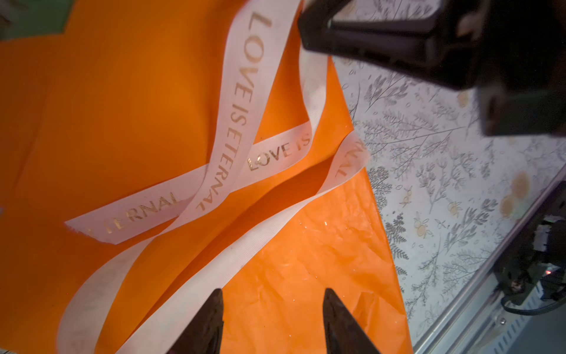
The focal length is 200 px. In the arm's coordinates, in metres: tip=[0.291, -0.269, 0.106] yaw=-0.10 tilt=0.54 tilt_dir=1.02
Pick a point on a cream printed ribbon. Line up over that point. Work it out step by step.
Cream printed ribbon: at (242, 101)
Spot straight below the gripper: (252, 256)
Gap right in the image ≈ -0.012 m
Gap up in the image ≈ 0.094 m
Image right, in the arm's axes = (cos(yaw), sin(yaw)) = (cos(-0.10), sin(-0.10)) = (0.995, -0.100)
Image up, in the arm's axes = (-sin(yaw), cos(yaw)) = (0.100, 0.995)
Move = gap right * image right + gap up * image up = -0.012 * (0.995, -0.100) + 0.094 * (0.100, 0.995) = (-0.003, 0.095) m
Goal = tip + move = (0.291, -0.269) + (-0.003, 0.095) = (0.288, -0.174) m
Distance to move = sqrt((-0.003)^2 + 0.095^2) = 0.095 m
Already lined up (within 0.02 m)? 0.095 >= 0.02, so no
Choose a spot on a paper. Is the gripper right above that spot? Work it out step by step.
Paper: at (107, 107)
Spot straight below the gripper: (252, 256)
Gap right in the image ≈ -0.088 m
Gap up in the image ≈ 0.095 m
Image right, in the arm's axes = (cos(yaw), sin(yaw)) = (cos(-0.10), sin(-0.10)) = (0.995, -0.100)
Image up, in the arm's axes = (-sin(yaw), cos(yaw)) = (0.100, 0.995)
Move = gap right * image right + gap up * image up = -0.088 * (0.995, -0.100) + 0.095 * (0.100, 0.995) = (-0.078, 0.103) m
Goal = tip + move = (0.291, -0.269) + (-0.078, 0.103) = (0.213, -0.166) m
Distance to move = sqrt((-0.078)^2 + 0.103^2) = 0.129 m
Lined up (within 0.02 m)? 0.129 >= 0.02, so no
